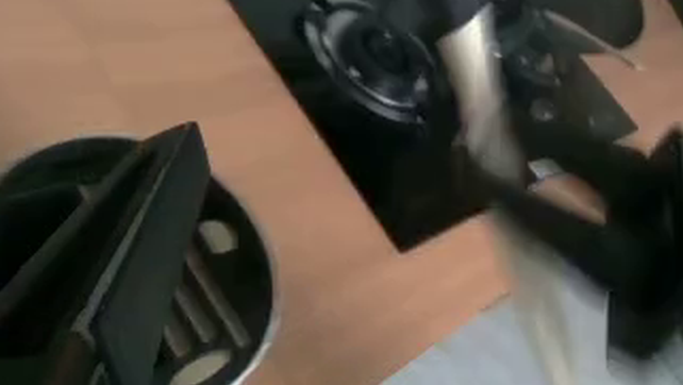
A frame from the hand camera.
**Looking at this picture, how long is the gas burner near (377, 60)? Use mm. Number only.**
186

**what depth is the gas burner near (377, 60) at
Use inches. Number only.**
31.7

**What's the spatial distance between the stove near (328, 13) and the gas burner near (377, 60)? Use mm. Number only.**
80

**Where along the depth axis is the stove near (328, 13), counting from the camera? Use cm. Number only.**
80.8

